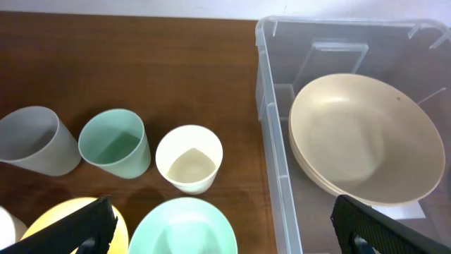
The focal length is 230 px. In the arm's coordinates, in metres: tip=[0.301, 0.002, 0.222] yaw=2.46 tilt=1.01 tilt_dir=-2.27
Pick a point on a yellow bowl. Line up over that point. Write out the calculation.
Yellow bowl: at (63, 209)
Spot straight below the gripper: (218, 248)
Offset right in the picture ≈ -0.185 m
Offset up in the picture ≈ 0.036 m
Picture right, in the arm's axes = (cos(yaw), sin(yaw)) = (cos(2.46), sin(2.46)) = (-0.777, 0.630)
Picture up, in the arm's axes = (-sin(yaw), cos(yaw)) = (-0.630, -0.777)
Move = offset right * picture right + offset up * picture up = -0.185 * (-0.777, 0.630) + 0.036 * (-0.630, -0.777) = (0.121, -0.145) m
Target = tip + move = (0.301, 0.002) + (0.121, -0.145) = (0.422, -0.143) m
Length of the move = sqrt(0.121^2 + (-0.145)^2) = 0.189 m
Lined up before the move (within 0.02 m)? 0.189 >= 0.02, so no
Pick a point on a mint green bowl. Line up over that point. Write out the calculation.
Mint green bowl: at (185, 228)
Spot straight below the gripper: (218, 248)
Offset right in the picture ≈ -0.045 m
Offset up in the picture ≈ 0.023 m
Picture right, in the arm's axes = (cos(yaw), sin(yaw)) = (cos(2.46), sin(2.46)) = (-0.777, 0.630)
Picture up, in the arm's axes = (-sin(yaw), cos(yaw)) = (-0.630, -0.777)
Move = offset right * picture right + offset up * picture up = -0.045 * (-0.777, 0.630) + 0.023 * (-0.630, -0.777) = (0.020, -0.046) m
Target = tip + move = (0.301, 0.002) + (0.020, -0.046) = (0.321, -0.044) m
Length of the move = sqrt(0.020^2 + (-0.046)^2) = 0.050 m
Lined up before the move (within 0.02 m)? 0.050 >= 0.02, so no
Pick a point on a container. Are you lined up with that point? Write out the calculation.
Container: at (395, 51)
Spot straight below the gripper: (218, 248)
Offset right in the picture ≈ 0.278 m
Offset up in the picture ≈ 0.277 m
Picture right, in the arm's axes = (cos(yaw), sin(yaw)) = (cos(2.46), sin(2.46)) = (-0.777, 0.630)
Picture up, in the arm's axes = (-sin(yaw), cos(yaw)) = (-0.630, -0.777)
Move = offset right * picture right + offset up * picture up = 0.278 * (-0.777, 0.630) + 0.277 * (-0.630, -0.777) = (-0.391, -0.040) m
Target = tip + move = (0.301, 0.002) + (-0.391, -0.040) = (-0.090, -0.038) m
Length of the move = sqrt((-0.391)^2 + (-0.040)^2) = 0.393 m
Lined up (within 0.02 m)? 0.393 >= 0.02, so no
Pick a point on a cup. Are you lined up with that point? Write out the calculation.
Cup: at (113, 144)
Spot straight below the gripper: (218, 248)
Offset right in the picture ≈ -0.158 m
Offset up in the picture ≈ 0.131 m
Picture right, in the arm's axes = (cos(yaw), sin(yaw)) = (cos(2.46), sin(2.46)) = (-0.777, 0.630)
Picture up, in the arm's axes = (-sin(yaw), cos(yaw)) = (-0.630, -0.777)
Move = offset right * picture right + offset up * picture up = -0.158 * (-0.777, 0.630) + 0.131 * (-0.630, -0.777) = (0.040, -0.201) m
Target = tip + move = (0.301, 0.002) + (0.040, -0.201) = (0.341, -0.199) m
Length of the move = sqrt(0.040^2 + (-0.201)^2) = 0.205 m
Lined up (within 0.02 m)? 0.205 >= 0.02, so no
